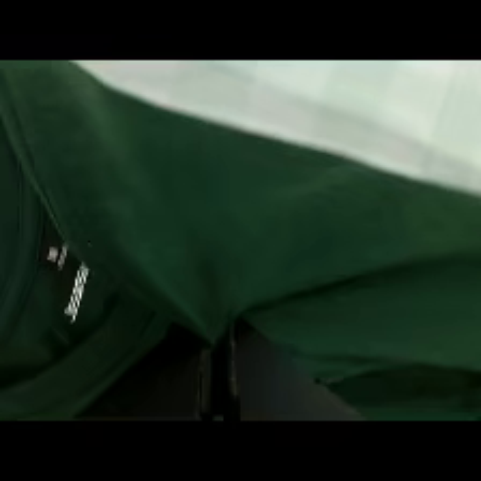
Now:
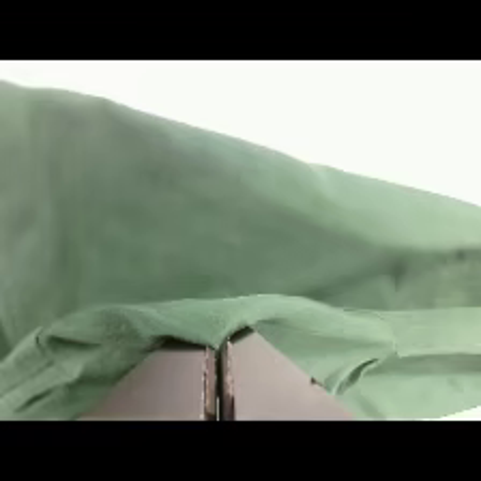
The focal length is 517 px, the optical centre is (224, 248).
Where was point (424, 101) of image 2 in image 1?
out of view
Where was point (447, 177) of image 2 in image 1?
out of view
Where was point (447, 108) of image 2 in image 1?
out of view
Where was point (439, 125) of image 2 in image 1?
out of view
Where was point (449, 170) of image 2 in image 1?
out of view
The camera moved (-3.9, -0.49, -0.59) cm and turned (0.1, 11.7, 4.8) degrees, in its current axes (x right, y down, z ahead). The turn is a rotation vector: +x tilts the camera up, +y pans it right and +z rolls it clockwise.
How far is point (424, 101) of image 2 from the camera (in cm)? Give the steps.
In image 1: out of view, so can't triangulate
Estimated depth ≈ 32.8 cm
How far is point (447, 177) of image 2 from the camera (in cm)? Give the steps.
In image 1: out of view, so can't triangulate
Estimated depth ≈ 36.2 cm
